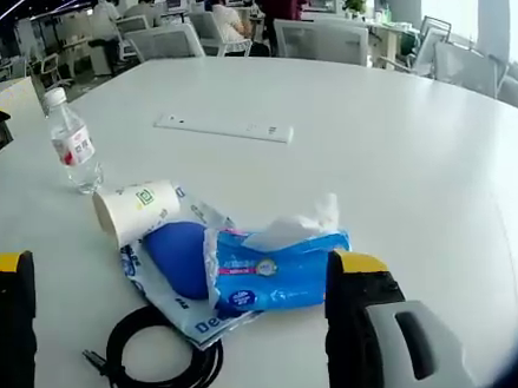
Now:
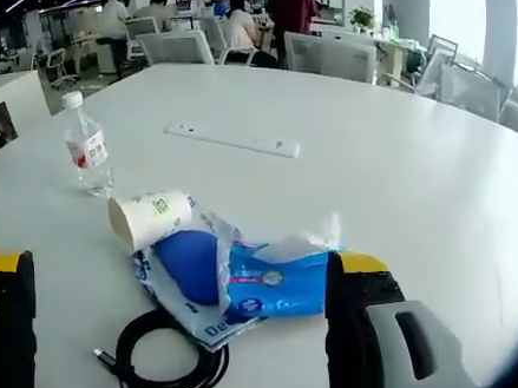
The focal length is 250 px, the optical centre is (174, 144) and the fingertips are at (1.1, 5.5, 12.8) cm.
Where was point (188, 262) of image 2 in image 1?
[177, 255]
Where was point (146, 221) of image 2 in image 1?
[130, 214]
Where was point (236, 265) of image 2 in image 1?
[225, 256]
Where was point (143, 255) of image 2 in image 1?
[131, 250]
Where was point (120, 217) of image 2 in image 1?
[104, 211]
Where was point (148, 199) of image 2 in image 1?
[131, 191]
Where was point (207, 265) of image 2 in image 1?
[195, 258]
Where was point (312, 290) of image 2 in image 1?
[310, 279]
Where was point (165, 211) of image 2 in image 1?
[150, 202]
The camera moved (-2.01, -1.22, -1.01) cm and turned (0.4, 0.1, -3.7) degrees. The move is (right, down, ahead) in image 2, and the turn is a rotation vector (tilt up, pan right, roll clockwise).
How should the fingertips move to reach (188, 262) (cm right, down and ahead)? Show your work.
Match in image 1: (177, 255)
Lens distortion: small
With the camera's turn undone = (177, 255) rotated by (-0.4, -0.1, 3.7) degrees = (169, 257)
Shift in x = 169 - 188 = -19 px
Pixels from centre = 169 - 174 = -5 px
Depth = (focal length · move right - pixels from centre · move ahead) / shift = (250 · (-2.01) - (-5) · (-1.01)) / (-19) = (-502.5 - 5.05) / (-19) = -507.55 / (-19) = 26.7 cm
Right of the camera ≈ 1.6 cm
Down from the camera ≈ 13.8 cm
From the fingertips = (right, down, depth) - fingertips = (1.6, 13.8, 26.7) - (1.1, 5.5, 12.8) = (0.5, 8.3, 13.9) cm
Would the fingertips close on that exact spot? no
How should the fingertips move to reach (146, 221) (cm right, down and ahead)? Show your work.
Match in image 1: (130, 214)
Lens distortion: small
With the camera's turn undone = (130, 214) rotated by (-0.4, -0.1, 3.7) degrees = (125, 213)
Shift in x = 125 - 146 = -21 px
Pixels from centre = 125 - 174 = -49 px
Depth = (focal length · move right - pixels from centre · move ahead) / shift = (250 · (-2.01) - (-49) · (-1.01)) / (-21) = (-502.5 - 49.49) / (-21) = -551.99 / (-21) = 26.3 cm
Right of the camera ≈ -3.1 cm
Down from the camera ≈ 8.5 cm
From the fingertips = (right, down, depth) - fingertips = (-3.1, 8.5, 26.3) - (1.1, 5.5, 12.8) = (-4.2, 3.0, 13.5) cm
Would the fingertips close on that exact spot? no
